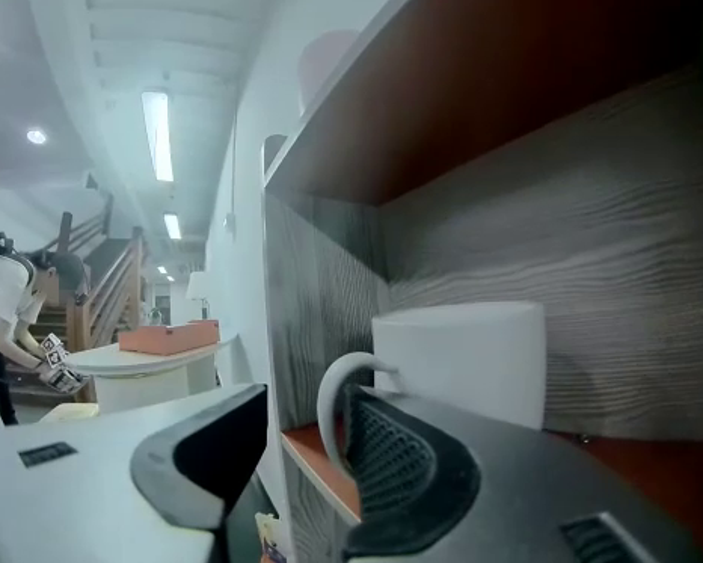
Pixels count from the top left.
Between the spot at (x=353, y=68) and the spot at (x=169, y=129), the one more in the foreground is the spot at (x=353, y=68).
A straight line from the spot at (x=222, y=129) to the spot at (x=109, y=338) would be 3.04m long.
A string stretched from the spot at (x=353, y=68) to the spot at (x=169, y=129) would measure 2.24m.
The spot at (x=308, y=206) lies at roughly 0.20m from the camera.
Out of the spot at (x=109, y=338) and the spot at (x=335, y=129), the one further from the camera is the spot at (x=109, y=338).
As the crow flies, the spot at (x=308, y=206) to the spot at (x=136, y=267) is 4.59m.
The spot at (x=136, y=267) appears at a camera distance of 2.91m.
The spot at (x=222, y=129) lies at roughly 1.86m from the camera.
